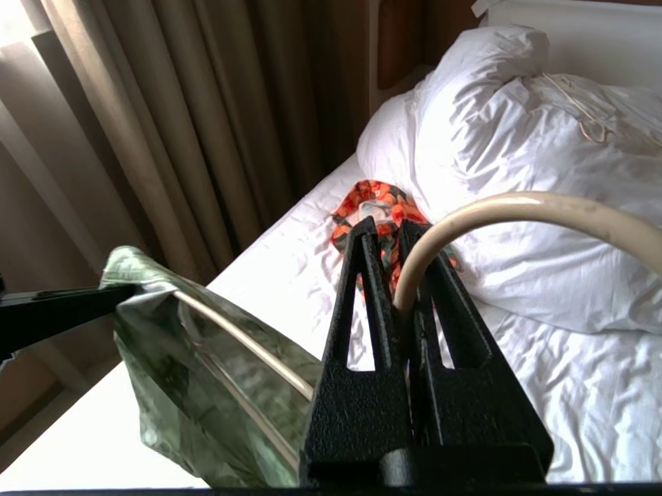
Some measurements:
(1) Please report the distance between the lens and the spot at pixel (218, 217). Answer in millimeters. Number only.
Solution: 1892
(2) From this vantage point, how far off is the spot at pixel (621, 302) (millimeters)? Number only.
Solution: 842
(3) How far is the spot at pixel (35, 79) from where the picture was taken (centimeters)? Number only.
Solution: 142.7
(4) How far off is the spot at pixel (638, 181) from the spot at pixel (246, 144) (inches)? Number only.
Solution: 58.0
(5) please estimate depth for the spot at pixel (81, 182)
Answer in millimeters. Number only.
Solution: 1614
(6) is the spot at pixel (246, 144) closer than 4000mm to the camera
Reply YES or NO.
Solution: YES.
